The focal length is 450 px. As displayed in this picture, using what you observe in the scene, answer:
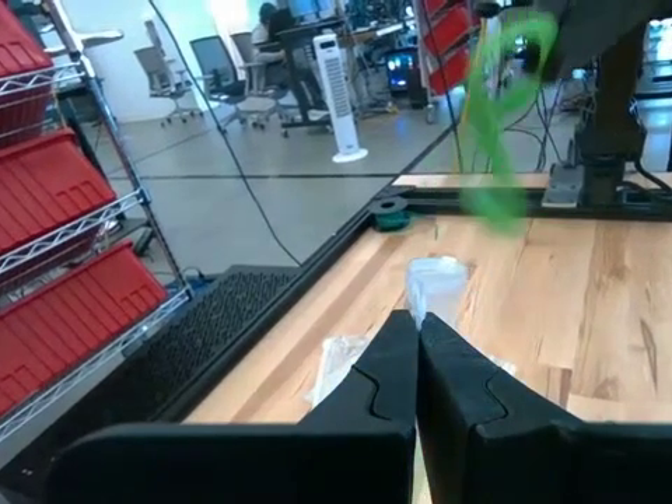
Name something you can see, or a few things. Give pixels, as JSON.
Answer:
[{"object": "green rubber band", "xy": [496, 126]}]

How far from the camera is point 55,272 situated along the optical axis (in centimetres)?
132.2

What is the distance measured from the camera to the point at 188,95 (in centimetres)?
482.9

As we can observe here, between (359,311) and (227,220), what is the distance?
2579 millimetres

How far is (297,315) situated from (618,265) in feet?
1.364

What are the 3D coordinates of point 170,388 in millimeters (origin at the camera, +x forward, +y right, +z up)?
(776, -275, -228)

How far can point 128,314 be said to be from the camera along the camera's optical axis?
135.9 centimetres

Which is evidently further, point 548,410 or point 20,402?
point 20,402

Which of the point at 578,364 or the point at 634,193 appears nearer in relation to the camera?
the point at 578,364

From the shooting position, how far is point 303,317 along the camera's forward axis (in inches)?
23.87

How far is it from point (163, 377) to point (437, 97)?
365.2 cm

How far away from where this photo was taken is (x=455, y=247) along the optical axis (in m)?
0.669

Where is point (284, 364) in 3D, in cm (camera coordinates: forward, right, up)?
(53.1, -5.8, -13.1)

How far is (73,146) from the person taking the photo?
128.7 cm

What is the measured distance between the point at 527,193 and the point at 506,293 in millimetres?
259

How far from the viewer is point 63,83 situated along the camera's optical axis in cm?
119.7

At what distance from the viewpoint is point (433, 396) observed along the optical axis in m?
0.079

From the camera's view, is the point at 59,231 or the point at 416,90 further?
the point at 416,90
